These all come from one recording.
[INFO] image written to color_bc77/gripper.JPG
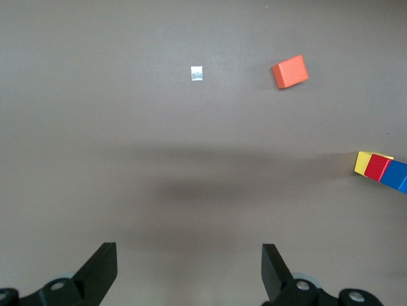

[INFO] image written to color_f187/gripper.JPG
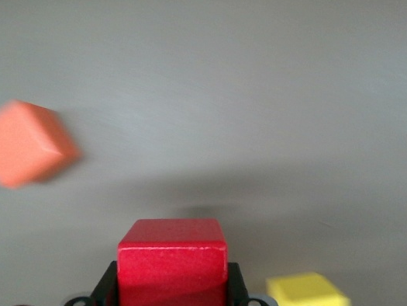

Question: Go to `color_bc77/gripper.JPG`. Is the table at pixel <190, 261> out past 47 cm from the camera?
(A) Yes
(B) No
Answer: A

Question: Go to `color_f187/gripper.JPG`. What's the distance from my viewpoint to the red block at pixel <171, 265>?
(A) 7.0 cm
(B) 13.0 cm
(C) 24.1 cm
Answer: B

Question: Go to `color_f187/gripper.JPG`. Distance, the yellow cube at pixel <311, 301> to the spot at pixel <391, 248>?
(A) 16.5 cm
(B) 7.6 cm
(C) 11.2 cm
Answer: C

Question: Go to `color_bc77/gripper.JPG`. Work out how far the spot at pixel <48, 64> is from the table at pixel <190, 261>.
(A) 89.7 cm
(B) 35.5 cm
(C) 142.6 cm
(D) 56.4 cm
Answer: D

